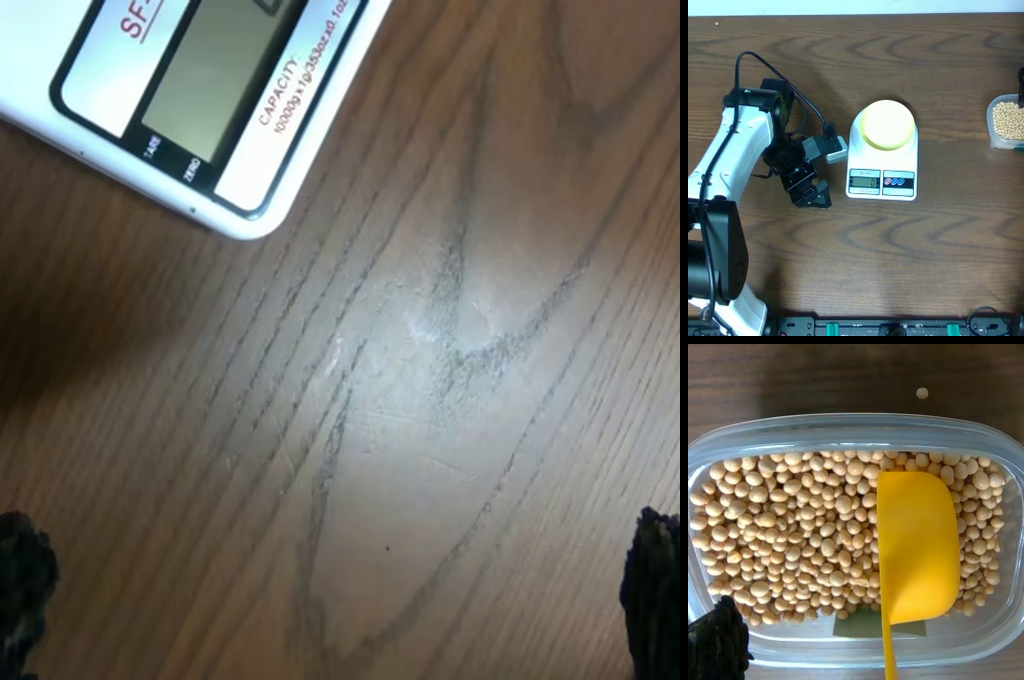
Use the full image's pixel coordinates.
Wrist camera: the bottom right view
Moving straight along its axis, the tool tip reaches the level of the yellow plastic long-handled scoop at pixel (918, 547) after 4.1 cm.
